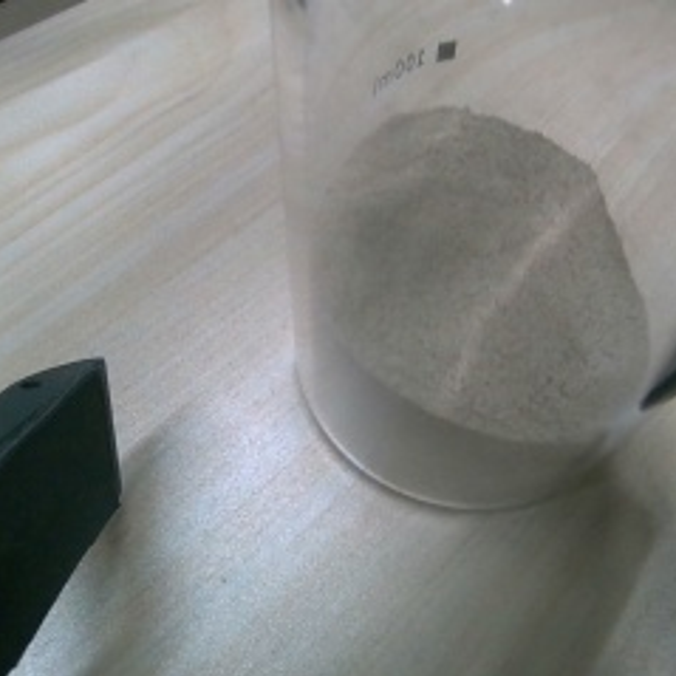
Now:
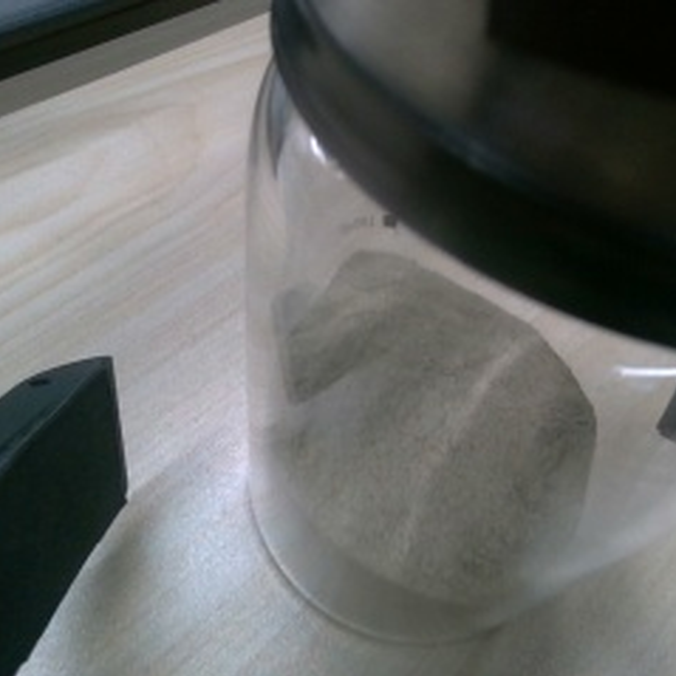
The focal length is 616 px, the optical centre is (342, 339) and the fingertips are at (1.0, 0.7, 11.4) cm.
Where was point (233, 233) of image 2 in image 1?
[270, 125]
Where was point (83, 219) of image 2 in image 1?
[121, 119]
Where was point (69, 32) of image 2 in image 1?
out of view
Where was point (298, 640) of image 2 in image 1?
[348, 512]
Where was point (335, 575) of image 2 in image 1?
[386, 430]
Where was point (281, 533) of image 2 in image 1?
[330, 407]
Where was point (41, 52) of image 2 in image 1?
out of view
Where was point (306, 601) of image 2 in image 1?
[360, 472]
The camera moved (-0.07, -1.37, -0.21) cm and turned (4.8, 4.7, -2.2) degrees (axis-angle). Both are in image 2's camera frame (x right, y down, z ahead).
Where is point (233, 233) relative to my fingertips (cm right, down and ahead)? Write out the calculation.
Match in image 1: (270, 125)
Lens distortion: small
Corrected for the turn = (270, 125) rotated by (-4.8, -4.7, 2.2) degrees = (228, 176)
Parallax in y = 176 - 233 = -57 px
Pixels from centre = 176 - 339 = -163 px
Depth = (focal length · move down - pixels from centre · move ahead) / parallax = (616 · (-1.37) - (-163) · (-0.21)) / (-57) = (-843.92 - 34.23) / (-57) = -878.15 / (-57) = 15.4 cm
Right of the camera = (x - centre x) · depth / focal length = (233 - 342) · 15.4 / 616 = -2.7 cm
Down from the camera = (y - centre y) · depth / focal length = (233 - 339) · 15.4 / 616 = -2.7 cm
Offset = (right, down, depth) - fingertips = (-2.7, -2.7, 15.4) - (1.0, 0.7, 11.4) = (-3.7, -3.4, 4.0) cm
If I closed now, would that point be between the fingertips? no
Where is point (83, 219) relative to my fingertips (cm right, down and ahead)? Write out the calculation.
Match in image 1: (121, 119)
Lens distortion: small
Corrected for the turn = (121, 119) rotated by (-4.8, -4.7, 2.2) degrees = (77, 160)
Parallax in y = 160 - 219 = -59 px
Pixels from centre = 160 - 339 = -179 px
Depth = (focal length · move down - pixels from centre · move ahead) / parallax = (616 · (-1.37) - (-179) · (-0.21)) / (-59) = (-843.92 - 37.59) / (-59) = -881.51 / (-59) = 14.9 cm
Right of the camera = (x - centre x) · depth / focal length = (83 - 342) · 14.9 / 616 = -6.3 cm
Down from the camera = (y - centre y) · depth / focal length = (219 - 339) · 14.9 / 616 = -2.9 cm
Offset = (right, down, depth) - fingertips = (-6.3, -2.9, 14.9) - (1.0, 0.7, 11.4) = (-7.3, -3.6, 3.5) cm
If I closed now, would that point be between the fingertips? no
